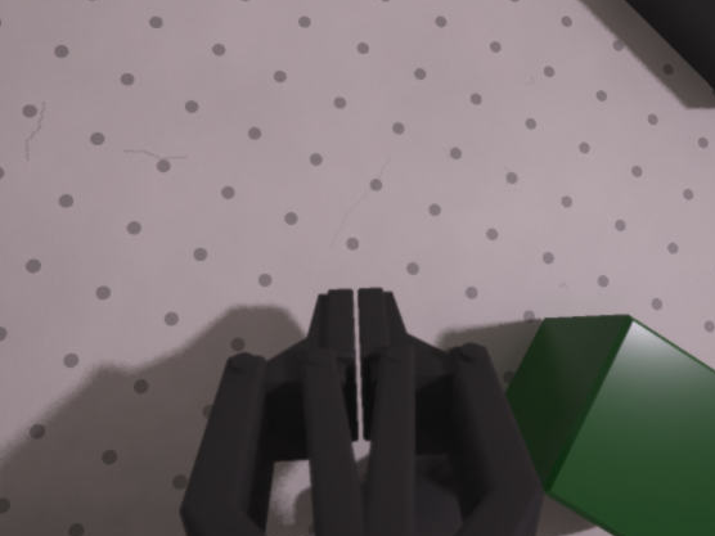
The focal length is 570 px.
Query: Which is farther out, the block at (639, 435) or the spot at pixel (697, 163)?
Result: the spot at pixel (697, 163)
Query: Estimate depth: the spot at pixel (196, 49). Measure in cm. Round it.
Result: 17 centimeters
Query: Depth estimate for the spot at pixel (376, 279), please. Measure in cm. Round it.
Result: 17 centimeters
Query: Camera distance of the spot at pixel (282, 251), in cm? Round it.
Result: 17 centimeters
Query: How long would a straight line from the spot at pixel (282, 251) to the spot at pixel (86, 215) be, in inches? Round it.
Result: 2 inches
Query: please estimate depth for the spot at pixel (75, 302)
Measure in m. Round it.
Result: 0.16 meters
